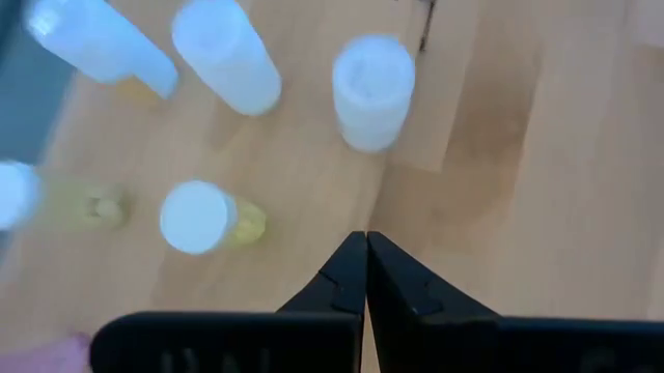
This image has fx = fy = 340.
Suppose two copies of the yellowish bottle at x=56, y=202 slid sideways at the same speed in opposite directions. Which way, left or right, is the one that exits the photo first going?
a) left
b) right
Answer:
a
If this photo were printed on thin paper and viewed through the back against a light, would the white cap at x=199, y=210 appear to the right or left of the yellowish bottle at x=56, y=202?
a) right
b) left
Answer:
b
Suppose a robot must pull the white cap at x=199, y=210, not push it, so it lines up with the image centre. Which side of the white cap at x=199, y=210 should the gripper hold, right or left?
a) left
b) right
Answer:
b
